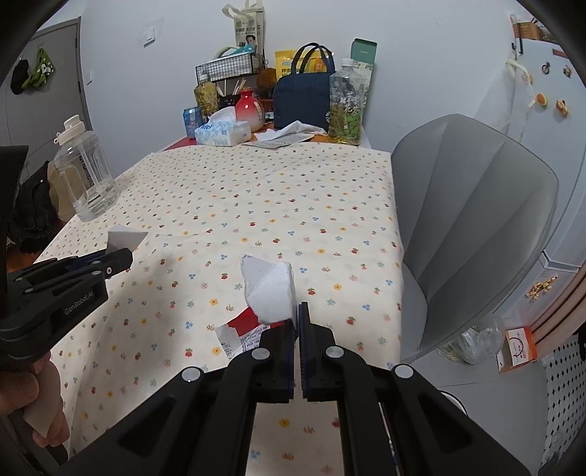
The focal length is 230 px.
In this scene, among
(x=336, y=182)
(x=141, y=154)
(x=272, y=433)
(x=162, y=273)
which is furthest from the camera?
(x=141, y=154)

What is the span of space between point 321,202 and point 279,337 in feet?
0.844

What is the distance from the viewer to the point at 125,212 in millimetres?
337

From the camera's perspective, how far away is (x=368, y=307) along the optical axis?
0.196 m

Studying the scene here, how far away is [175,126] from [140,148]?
0.360 metres

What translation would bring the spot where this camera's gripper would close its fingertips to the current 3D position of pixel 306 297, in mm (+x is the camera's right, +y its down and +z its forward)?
(12, 7, 78)

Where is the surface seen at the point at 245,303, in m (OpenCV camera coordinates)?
(-0.044, 0.049, 0.204)

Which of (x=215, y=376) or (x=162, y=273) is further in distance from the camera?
(x=162, y=273)

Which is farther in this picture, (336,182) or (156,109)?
(156,109)

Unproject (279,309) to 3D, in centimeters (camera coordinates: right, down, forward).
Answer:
(-0.7, 2.9, 10.8)

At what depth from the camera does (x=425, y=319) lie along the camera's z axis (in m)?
0.488

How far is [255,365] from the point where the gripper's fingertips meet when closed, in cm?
6.0

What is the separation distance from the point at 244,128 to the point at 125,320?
53.8 centimetres

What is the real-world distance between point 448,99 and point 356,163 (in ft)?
2.400

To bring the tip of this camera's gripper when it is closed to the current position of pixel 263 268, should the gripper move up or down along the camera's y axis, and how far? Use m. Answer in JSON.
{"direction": "up", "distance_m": 0.027}

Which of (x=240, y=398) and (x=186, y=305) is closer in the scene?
(x=240, y=398)

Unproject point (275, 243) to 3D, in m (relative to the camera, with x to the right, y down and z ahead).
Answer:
(-0.020, -0.008, 0.261)

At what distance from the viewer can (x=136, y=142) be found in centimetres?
106.8

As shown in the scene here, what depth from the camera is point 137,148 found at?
1102 mm

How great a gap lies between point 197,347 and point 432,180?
0.614 meters

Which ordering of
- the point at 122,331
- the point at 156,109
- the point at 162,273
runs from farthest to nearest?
the point at 156,109, the point at 162,273, the point at 122,331

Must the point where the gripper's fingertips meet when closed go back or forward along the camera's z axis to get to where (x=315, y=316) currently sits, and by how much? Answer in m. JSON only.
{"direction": "forward", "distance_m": 0.063}

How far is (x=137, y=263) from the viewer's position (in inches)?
9.58

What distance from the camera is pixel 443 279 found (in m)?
0.469

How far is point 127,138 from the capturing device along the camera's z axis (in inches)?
41.42

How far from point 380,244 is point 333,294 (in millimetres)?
96

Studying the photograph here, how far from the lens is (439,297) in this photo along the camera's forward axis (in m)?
0.465
